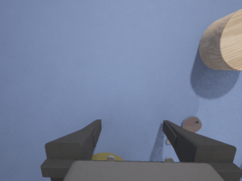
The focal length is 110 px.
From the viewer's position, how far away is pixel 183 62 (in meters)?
0.11

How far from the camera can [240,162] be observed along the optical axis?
137 millimetres

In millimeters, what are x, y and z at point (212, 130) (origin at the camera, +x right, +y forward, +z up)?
(106, 126, -47)

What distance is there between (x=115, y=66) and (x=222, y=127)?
141 mm

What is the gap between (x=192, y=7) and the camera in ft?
0.32

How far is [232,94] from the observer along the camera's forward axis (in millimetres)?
116

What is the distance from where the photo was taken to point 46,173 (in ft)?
0.22

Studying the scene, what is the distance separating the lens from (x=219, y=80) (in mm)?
113

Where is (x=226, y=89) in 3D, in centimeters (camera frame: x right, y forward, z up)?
(11.3, 11.5, 0.1)

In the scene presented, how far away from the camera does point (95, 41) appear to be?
102mm

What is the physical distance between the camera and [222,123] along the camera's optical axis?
0.12 metres

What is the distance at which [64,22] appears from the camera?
98 millimetres

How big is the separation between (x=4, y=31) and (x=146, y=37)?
131 mm

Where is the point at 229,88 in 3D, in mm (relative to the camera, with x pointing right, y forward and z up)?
(116, 115, 2)
